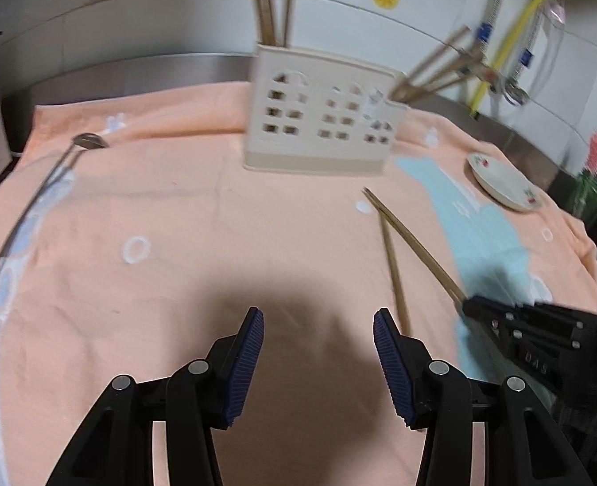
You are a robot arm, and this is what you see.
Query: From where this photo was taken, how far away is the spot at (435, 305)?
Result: 21.4 cm
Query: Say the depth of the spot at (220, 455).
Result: 11.1 cm
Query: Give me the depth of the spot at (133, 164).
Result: 27.0 cm
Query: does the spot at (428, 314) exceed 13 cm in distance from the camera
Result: yes
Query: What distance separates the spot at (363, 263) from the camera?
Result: 23.4 cm
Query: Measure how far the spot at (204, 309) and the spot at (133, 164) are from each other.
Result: 21.1 cm
